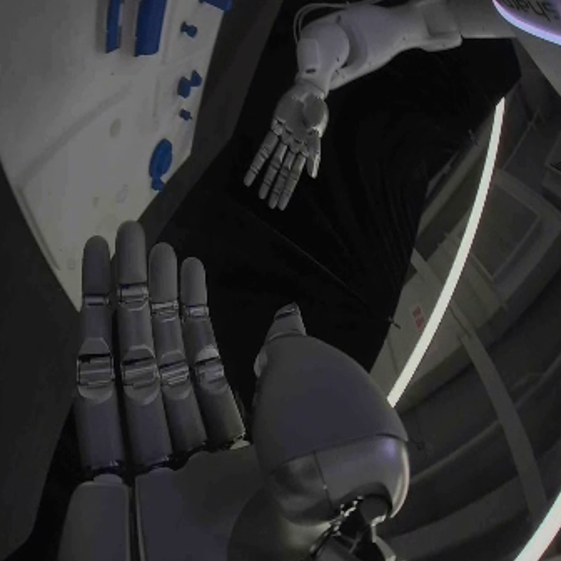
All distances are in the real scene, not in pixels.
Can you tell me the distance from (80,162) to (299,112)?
0.36 meters

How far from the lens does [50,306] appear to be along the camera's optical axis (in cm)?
13.5

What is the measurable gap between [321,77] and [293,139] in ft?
0.37

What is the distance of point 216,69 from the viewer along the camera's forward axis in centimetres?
33.0

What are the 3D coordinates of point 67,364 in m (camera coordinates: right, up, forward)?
(-0.250, -0.073, 0.180)

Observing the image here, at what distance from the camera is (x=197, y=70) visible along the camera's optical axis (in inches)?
10.60

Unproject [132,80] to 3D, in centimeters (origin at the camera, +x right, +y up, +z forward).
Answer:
(-12.7, 15.4, 15.1)

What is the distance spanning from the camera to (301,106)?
14.97 inches

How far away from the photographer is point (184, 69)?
231mm

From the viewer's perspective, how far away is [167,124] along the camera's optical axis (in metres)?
0.26

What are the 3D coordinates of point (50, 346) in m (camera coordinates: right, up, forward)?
(-0.226, -0.045, 0.143)

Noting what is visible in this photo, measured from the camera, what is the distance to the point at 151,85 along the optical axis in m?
0.18

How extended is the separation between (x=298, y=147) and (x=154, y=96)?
0.27 metres

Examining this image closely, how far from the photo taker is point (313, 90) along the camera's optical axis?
1.238 feet

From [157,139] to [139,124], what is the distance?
0.172ft

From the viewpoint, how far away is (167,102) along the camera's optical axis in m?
0.23
